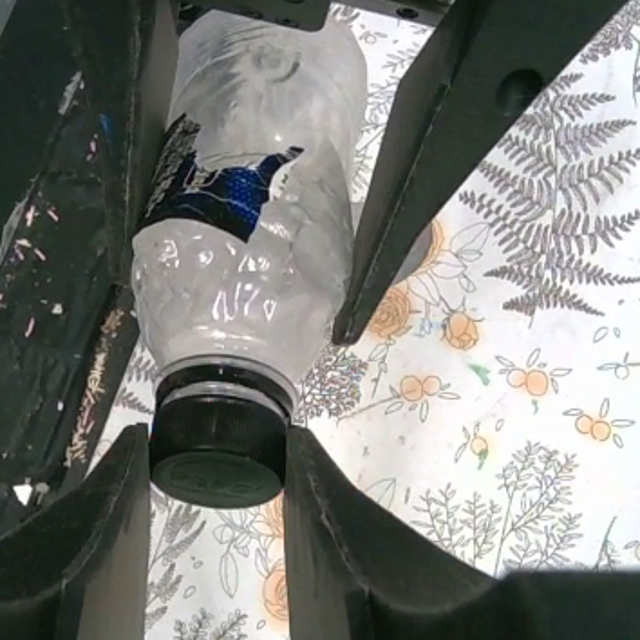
Prompt: Jaw opening for the bottle?
Response: Maybe 5 centimeters.

